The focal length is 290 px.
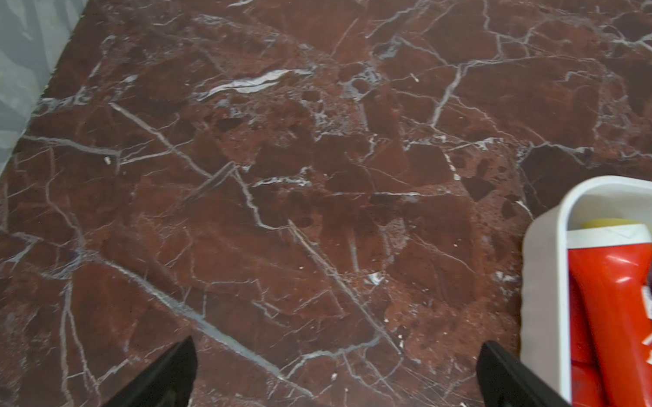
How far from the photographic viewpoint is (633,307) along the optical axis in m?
0.18

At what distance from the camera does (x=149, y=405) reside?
0.252ft

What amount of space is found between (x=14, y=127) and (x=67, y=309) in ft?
0.81

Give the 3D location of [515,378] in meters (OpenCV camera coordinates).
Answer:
(0.049, 0.042, 0.076)

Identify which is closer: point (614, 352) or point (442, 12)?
point (614, 352)

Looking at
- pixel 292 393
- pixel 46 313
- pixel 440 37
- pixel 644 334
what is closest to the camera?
pixel 644 334

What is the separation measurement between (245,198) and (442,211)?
0.19 m

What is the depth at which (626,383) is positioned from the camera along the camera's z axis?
177 millimetres

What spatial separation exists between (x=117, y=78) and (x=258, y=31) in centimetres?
16.1

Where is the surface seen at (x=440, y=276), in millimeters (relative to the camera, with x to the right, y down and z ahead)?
(101, 59, 255)

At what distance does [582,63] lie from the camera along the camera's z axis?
0.31 metres

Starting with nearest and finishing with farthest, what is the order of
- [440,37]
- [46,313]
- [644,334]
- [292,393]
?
[644,334]
[292,393]
[46,313]
[440,37]

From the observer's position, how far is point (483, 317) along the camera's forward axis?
24.5 cm

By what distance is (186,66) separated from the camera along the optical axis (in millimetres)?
322

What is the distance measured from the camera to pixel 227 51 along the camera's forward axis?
0.33 metres

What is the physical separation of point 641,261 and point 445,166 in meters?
0.15

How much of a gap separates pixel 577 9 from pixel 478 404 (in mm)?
414

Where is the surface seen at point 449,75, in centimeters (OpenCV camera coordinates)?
(13.5, -13.1, 30.9)

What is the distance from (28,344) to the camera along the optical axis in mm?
252

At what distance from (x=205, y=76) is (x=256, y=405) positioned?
30.0 cm

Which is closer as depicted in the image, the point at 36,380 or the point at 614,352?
the point at 614,352

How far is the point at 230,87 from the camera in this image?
0.31 m

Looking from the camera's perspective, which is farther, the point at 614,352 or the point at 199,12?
the point at 199,12
